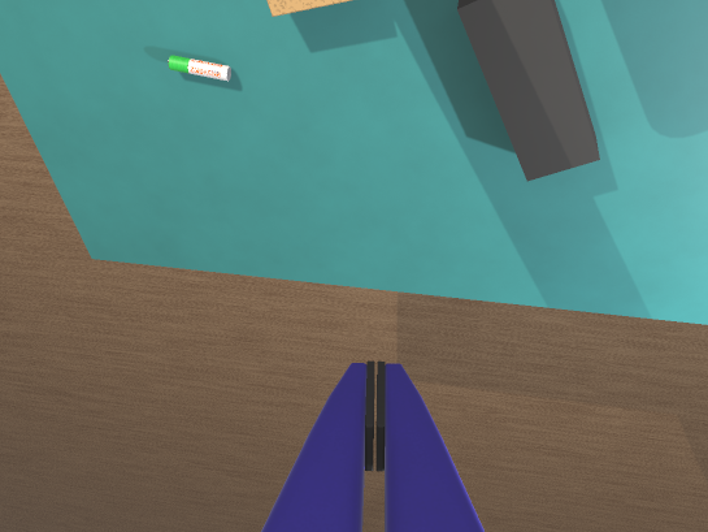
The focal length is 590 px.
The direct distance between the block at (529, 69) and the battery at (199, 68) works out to 23.2 cm.
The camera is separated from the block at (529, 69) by 36.7 cm.
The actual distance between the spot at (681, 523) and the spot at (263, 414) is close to 166.2 cm.
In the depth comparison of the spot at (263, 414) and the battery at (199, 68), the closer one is the battery at (199, 68).
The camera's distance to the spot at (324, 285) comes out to 168.0 cm.
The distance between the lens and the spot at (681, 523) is 224.4 cm.
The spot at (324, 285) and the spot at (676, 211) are 127.6 cm apart.
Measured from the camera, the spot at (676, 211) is 45.2 cm away.
